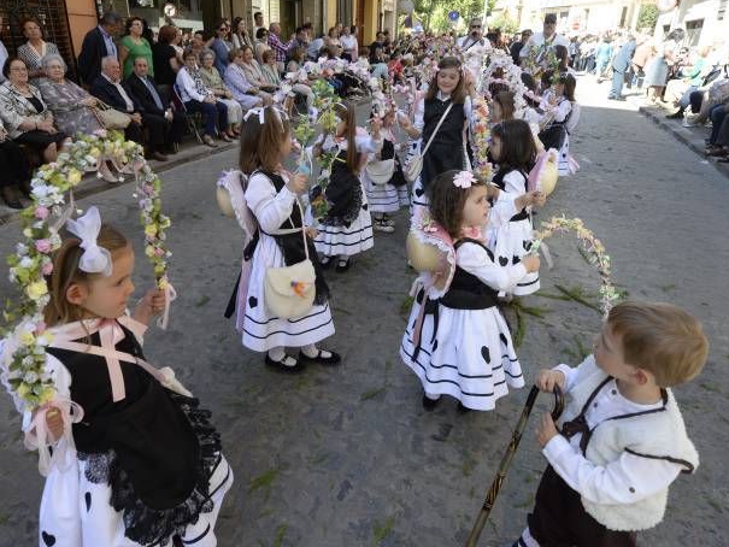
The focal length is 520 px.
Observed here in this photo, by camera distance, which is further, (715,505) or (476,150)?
(476,150)

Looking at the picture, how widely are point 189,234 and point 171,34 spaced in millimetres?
5640

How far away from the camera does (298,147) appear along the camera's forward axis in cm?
339

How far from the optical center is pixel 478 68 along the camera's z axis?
265 inches

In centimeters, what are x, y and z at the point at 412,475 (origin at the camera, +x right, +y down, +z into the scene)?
(24, 103, 272)

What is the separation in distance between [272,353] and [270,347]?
15cm

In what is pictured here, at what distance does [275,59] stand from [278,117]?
1111 cm

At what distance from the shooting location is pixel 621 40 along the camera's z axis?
23727 millimetres

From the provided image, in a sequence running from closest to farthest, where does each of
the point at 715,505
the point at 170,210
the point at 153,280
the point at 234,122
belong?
the point at 715,505, the point at 153,280, the point at 170,210, the point at 234,122

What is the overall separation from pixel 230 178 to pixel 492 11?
214ft

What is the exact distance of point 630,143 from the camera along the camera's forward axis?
11275mm

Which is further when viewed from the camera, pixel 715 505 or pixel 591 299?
pixel 591 299

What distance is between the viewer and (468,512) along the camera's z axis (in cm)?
253

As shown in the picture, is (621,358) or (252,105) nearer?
(621,358)

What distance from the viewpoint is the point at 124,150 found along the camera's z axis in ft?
6.33

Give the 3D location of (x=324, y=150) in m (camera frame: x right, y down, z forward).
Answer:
(-0.33, -1.01, 4.19)

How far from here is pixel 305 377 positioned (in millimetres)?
3428

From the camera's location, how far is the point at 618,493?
5.54 feet

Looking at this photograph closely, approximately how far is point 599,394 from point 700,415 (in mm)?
1902

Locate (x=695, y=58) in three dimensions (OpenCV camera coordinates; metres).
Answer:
(9.97, -6.53, 16.20)

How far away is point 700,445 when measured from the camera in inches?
121

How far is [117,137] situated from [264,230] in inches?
46.0

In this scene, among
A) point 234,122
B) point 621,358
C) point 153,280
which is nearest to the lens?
point 621,358
